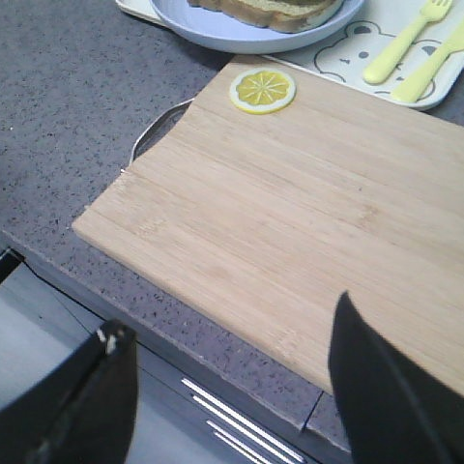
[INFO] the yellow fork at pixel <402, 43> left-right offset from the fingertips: right by 17cm
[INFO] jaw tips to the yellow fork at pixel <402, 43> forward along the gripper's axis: 39cm
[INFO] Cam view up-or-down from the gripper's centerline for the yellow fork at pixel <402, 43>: up
